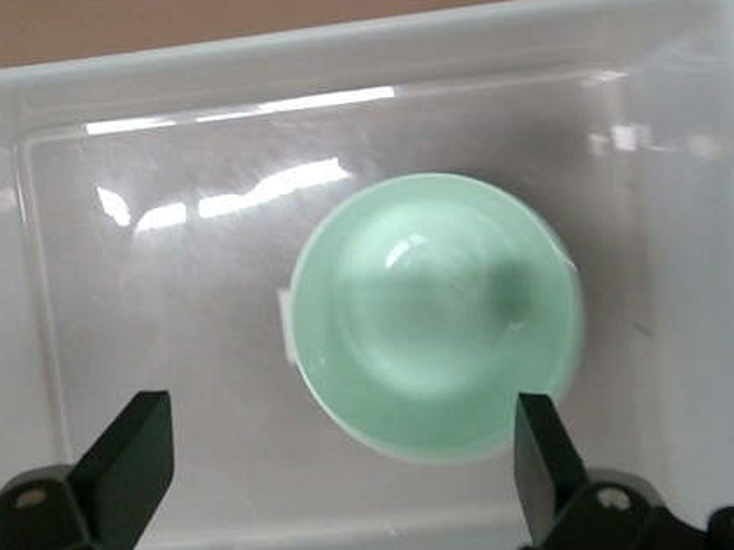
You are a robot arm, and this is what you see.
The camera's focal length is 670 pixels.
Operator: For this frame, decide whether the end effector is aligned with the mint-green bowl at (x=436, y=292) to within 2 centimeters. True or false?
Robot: false
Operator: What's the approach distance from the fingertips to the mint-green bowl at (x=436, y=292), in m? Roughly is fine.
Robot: The gripper's remaining advance to be level with the mint-green bowl at (x=436, y=292) is 0.16 meters.
